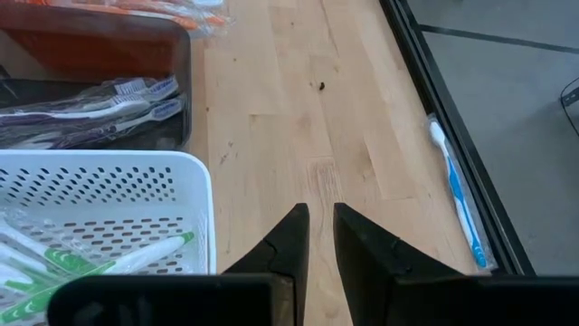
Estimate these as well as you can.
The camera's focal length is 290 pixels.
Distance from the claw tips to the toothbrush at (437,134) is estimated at 325 mm.
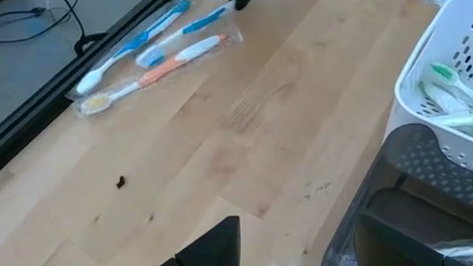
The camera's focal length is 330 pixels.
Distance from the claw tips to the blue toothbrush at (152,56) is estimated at 334 mm.
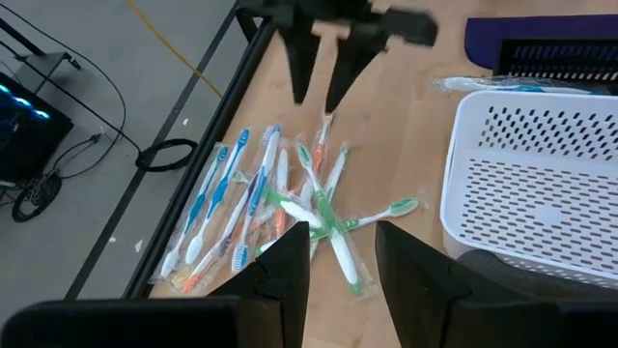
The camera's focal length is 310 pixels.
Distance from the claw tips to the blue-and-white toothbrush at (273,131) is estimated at 310 mm.
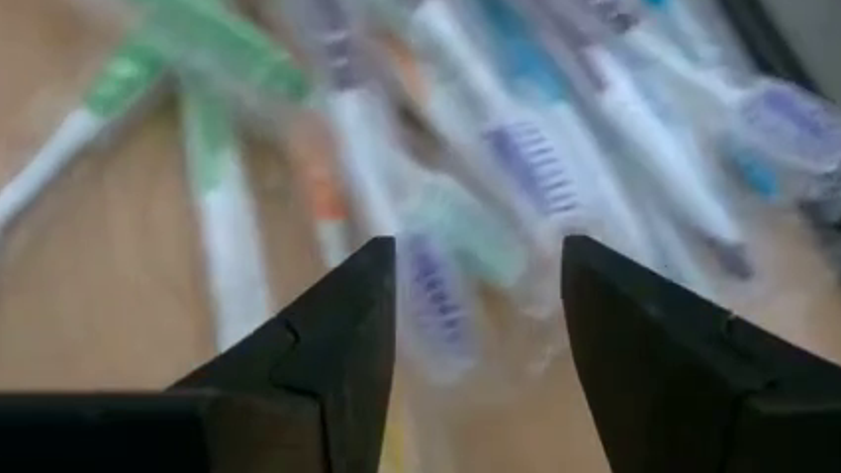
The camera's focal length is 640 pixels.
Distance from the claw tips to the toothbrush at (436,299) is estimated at 35 mm.
